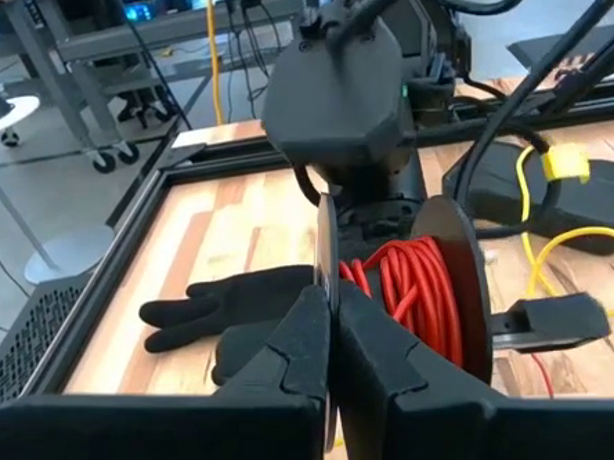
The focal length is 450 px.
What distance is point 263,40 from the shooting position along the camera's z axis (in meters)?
2.128

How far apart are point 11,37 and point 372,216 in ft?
9.980

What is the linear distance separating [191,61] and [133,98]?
731 mm

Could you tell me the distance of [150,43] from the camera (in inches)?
81.32

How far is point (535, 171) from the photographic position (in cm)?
42.6

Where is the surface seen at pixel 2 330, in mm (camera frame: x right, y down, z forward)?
(-1121, 371, 1594)

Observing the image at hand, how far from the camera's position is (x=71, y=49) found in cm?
210.3

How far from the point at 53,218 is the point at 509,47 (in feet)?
9.155

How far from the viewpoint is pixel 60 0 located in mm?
2101

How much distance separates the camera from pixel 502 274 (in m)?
0.388

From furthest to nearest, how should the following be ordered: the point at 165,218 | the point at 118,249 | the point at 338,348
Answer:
1. the point at 165,218
2. the point at 118,249
3. the point at 338,348

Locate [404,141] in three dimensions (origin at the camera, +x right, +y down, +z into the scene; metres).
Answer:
(0.046, -0.042, 0.214)

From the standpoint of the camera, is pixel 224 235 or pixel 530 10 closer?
pixel 224 235

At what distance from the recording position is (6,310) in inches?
66.32

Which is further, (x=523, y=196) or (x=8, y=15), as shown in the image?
(x=8, y=15)

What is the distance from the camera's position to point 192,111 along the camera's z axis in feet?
9.160

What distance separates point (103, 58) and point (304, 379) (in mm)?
2468

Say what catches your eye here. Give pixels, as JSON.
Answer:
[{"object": "yellow cord", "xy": [599, 253]}, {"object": "black reel", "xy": [454, 300]}]
